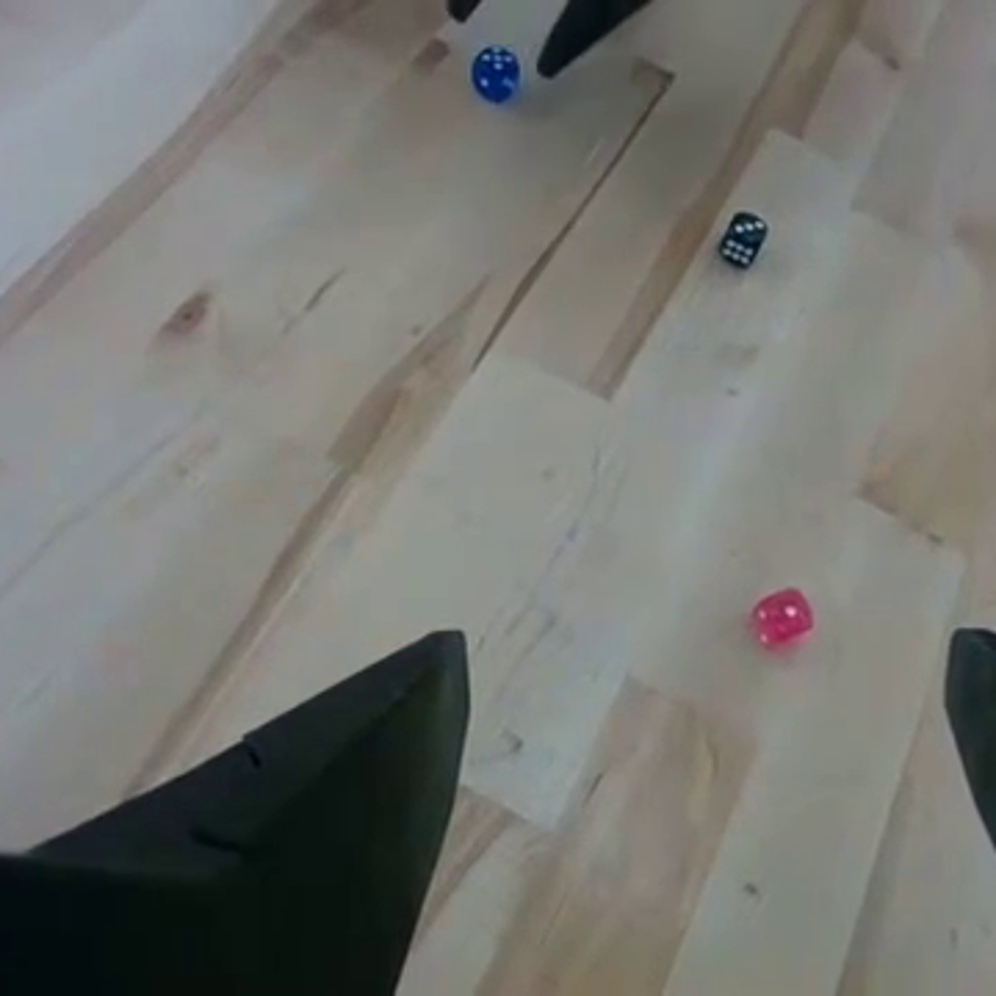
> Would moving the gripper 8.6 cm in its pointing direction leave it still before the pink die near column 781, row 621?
yes
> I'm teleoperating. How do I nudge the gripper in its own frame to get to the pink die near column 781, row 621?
It's 0.033 m to the right, 0.067 m down and 0.141 m forward in the gripper's frame.
